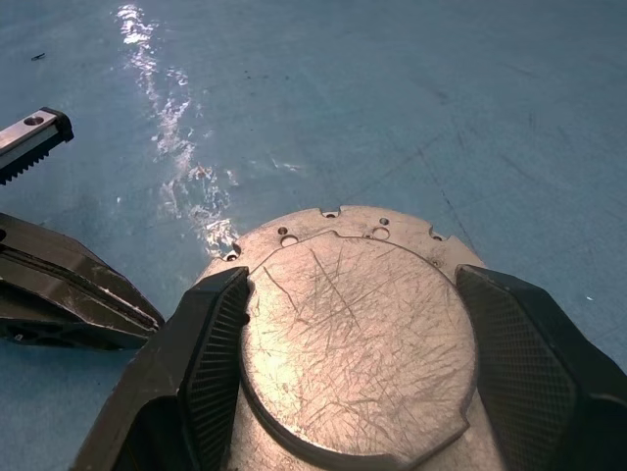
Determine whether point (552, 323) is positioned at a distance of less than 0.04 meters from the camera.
no
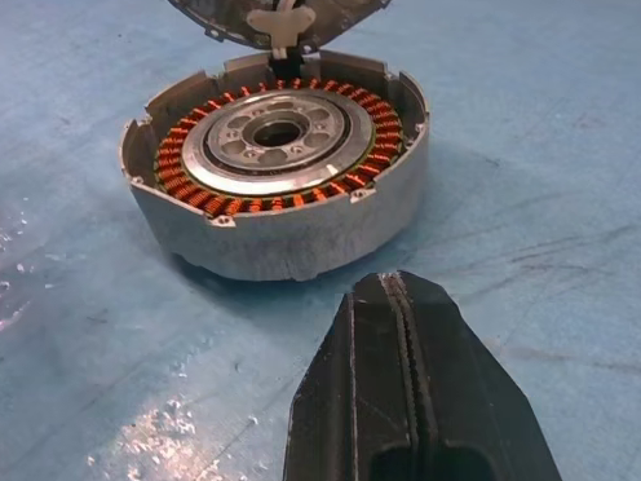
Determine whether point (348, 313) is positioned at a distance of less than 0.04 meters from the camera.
no
